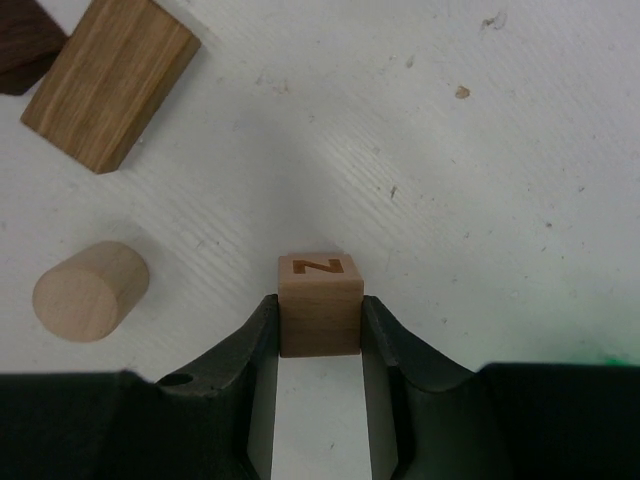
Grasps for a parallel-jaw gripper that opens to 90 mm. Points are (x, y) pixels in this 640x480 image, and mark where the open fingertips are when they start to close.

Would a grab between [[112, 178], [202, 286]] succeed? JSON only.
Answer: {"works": false, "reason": "misses"}

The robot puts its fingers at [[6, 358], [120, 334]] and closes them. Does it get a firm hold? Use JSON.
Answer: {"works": false, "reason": "finger_hits_object"}

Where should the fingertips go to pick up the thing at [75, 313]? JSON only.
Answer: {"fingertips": [[53, 231], [153, 325]]}

